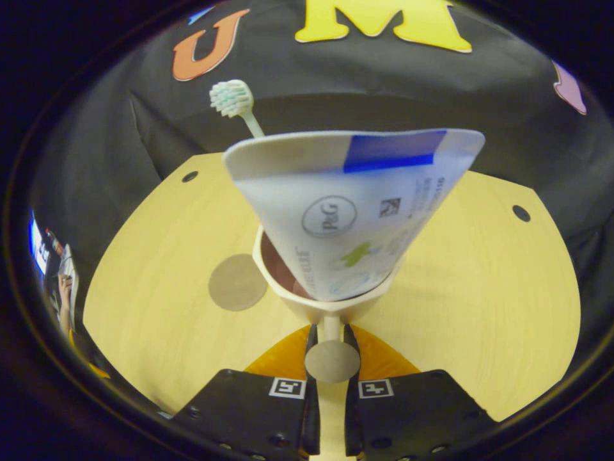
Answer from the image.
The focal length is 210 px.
Query: Estimate the camera's range to the spot at pixel (x=197, y=305). Measure in inches. Number only.
Result: 8.7
Query: What's the depth to the spot at pixel (x=273, y=324)? Measure in inches. Number only.
Result: 7.8
Query: How far is the spot at pixel (x=479, y=317) from where the picture was taken? Measure in inches. Number only.
Result: 6.0
Query: How far from the spot at pixel (x=197, y=305) is the spot at pixel (x=389, y=376)? Measure in inches. Number only.
Result: 9.5
Query: Does the camera see the spot at pixel (x=389, y=376) at a greater distance than the spot at pixel (x=185, y=222)?
Result: No.
Query: Report the depth value at the spot at pixel (x=238, y=330). Measure in inches. Number only.
Result: 7.7
